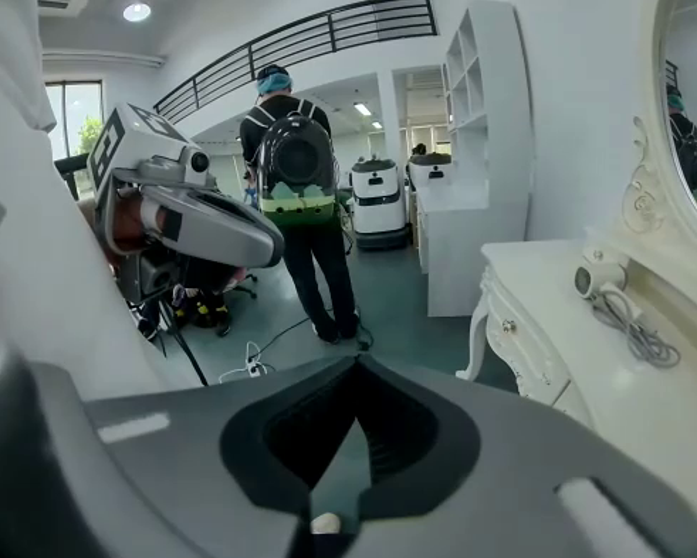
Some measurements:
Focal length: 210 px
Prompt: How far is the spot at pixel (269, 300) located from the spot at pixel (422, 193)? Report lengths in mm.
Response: 1763 mm

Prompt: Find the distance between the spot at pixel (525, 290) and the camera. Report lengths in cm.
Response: 40.9 cm

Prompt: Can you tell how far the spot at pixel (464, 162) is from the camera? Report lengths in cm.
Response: 149.1 cm

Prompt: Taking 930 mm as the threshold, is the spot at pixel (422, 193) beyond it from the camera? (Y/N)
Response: Y

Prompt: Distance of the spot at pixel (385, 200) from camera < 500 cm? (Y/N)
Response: Y

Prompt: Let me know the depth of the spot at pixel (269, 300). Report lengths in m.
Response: 2.122 m

